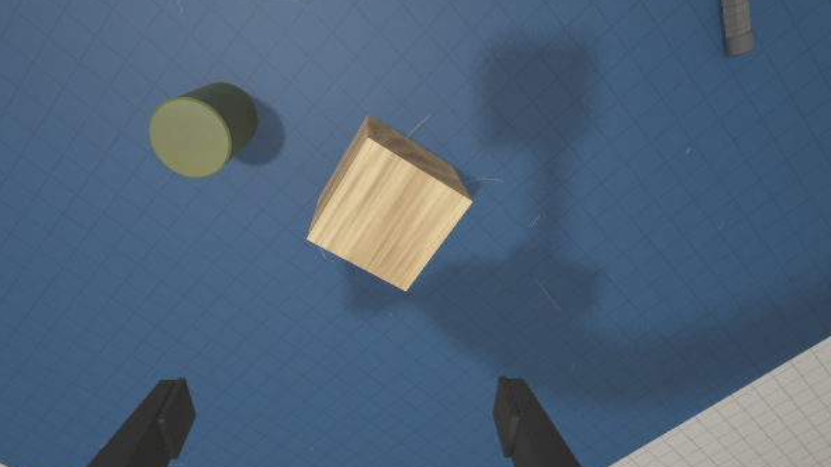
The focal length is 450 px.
can u tell if the block is left or right of gripper
Relative to the gripper, the block is on the right.
The point at [243, 448] is to the right of the end effector, true?
no
how much to move the arm left or right and up or down so it lines up with the cylinder
The alignment correction needed for the cylinder in the gripper frame is 2.3 inches to the left and 1.9 inches up.
Identify whether the point at [717, 211] is left or right of the gripper in the image.
To center on the point at [717, 211], the arm must translate right.
Compute the up-down displacement of the block from the gripper's pointing axis in the gripper frame.
On the wrist cam picture, the block is away from where the fingers aim, vertically, by 0.7 inches up.
Is the point at [651, 362] less than 6 inches from where the fingers end?
no
How far ahead of the fingertips, in the direction they point, is the block?
The gripper's remaining advance to be level with the block is 3.5 inches.
